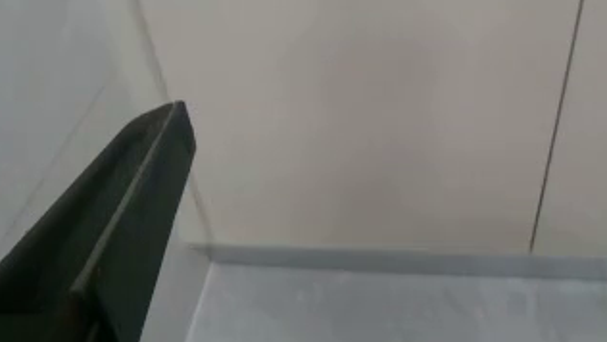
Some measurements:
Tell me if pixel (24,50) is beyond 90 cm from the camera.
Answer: Nope.
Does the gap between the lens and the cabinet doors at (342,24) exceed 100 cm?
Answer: Nope.
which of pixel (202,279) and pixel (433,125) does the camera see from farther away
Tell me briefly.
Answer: Pixel (202,279), by depth.
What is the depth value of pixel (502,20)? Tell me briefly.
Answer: Looks like 51.6 cm.
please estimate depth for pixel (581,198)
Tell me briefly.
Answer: 64.5 cm.
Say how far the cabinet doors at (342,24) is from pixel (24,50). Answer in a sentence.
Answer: It's about 25.4 cm.
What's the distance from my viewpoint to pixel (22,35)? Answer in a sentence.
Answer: Its depth is about 48.2 cm.
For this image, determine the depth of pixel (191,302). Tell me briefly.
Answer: About 84.0 cm from the camera.
